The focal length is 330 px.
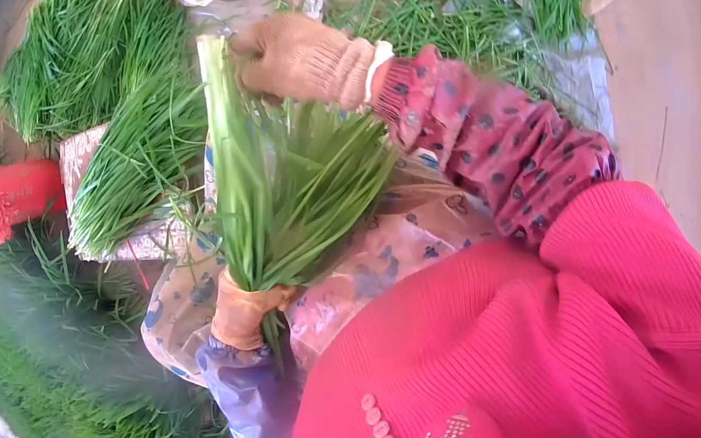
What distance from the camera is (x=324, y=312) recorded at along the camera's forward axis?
12.24 inches

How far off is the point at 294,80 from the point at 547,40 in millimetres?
819

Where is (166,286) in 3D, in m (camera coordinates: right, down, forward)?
(-0.315, 0.123, 0.491)

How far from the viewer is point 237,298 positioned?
1.089ft

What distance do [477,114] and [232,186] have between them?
20.7 cm

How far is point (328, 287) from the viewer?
0.321 m

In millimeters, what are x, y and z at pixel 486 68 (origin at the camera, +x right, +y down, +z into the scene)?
(339, -358, 687)

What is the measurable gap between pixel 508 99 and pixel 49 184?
4.212 ft

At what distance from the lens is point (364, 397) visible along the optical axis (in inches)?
8.02

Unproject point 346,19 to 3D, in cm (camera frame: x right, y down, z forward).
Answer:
(-0.6, -50.9, 72.2)

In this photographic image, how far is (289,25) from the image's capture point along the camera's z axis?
0.227 m

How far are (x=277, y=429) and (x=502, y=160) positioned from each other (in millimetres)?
355

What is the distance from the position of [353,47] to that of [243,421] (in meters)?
0.389

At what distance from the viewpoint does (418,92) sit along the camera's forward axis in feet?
0.694

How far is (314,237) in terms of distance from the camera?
321 mm

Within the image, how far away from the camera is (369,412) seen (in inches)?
7.63

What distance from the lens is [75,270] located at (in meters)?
0.721

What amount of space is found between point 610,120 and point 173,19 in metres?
1.336
